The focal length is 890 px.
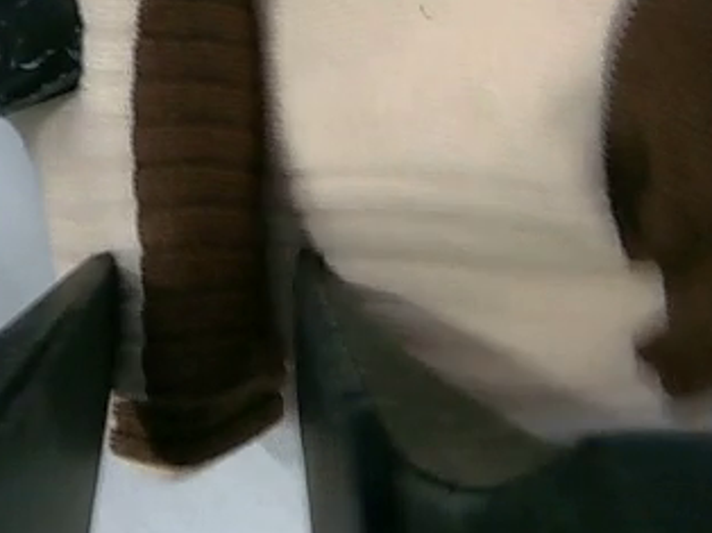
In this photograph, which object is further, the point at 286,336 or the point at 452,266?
the point at 286,336

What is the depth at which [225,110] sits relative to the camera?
0.133 m

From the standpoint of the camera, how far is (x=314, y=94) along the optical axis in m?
0.130

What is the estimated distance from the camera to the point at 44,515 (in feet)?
0.320

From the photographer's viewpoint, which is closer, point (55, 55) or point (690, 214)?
point (690, 214)

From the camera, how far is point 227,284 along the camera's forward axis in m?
0.137

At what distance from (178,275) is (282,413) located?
0.035 meters

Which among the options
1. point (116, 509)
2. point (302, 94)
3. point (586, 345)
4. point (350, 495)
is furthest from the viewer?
point (116, 509)

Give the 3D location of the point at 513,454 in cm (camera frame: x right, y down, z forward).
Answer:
(1.2, 1.5, 7.6)

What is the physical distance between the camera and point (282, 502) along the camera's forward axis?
179 mm

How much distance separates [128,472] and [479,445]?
0.164m

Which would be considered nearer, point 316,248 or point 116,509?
point 316,248

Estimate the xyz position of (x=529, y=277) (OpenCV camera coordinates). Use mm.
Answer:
(21, 1, 113)

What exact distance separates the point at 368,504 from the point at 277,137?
76 mm

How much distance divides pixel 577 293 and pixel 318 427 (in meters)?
0.036

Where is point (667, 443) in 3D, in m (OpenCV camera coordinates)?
(0.012, 0.007, 0.037)

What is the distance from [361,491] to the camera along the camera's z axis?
0.252ft

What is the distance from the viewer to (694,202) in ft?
0.313

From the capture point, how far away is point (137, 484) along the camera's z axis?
0.221 metres

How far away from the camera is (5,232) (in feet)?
0.796

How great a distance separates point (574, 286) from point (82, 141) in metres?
0.079

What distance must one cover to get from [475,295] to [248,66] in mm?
49

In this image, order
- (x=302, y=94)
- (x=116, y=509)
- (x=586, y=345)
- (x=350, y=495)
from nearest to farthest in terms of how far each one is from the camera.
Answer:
(x=350, y=495), (x=586, y=345), (x=302, y=94), (x=116, y=509)
